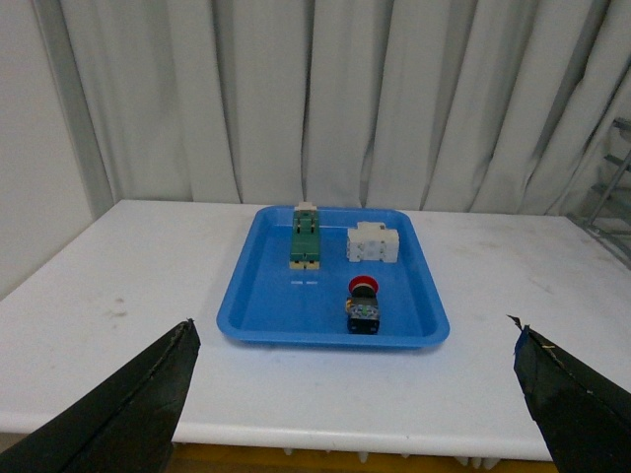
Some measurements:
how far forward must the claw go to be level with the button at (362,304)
287 mm or so.
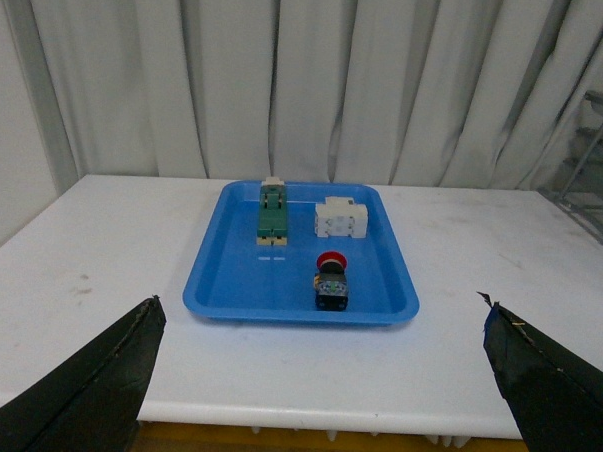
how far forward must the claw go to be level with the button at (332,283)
284 mm or so.
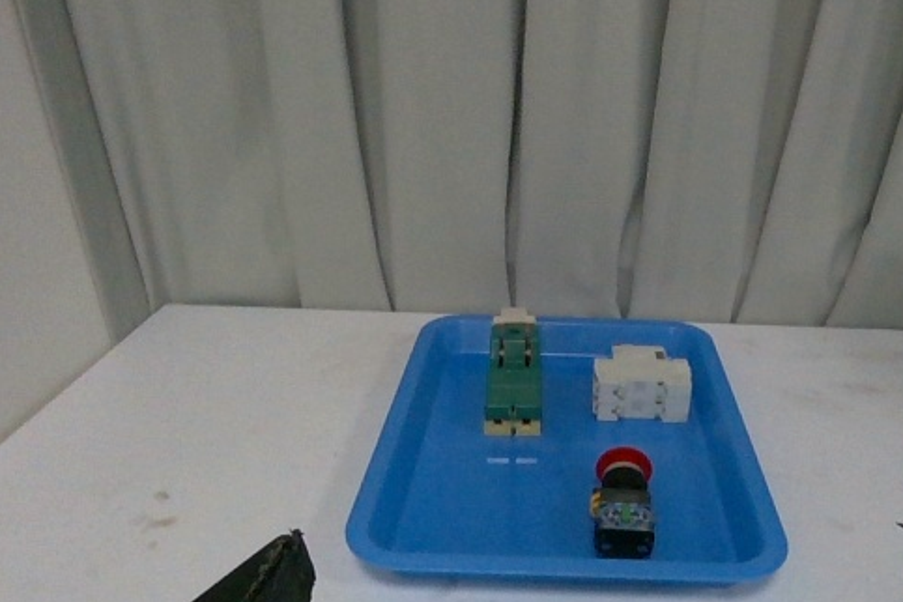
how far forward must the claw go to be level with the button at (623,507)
283 mm or so.
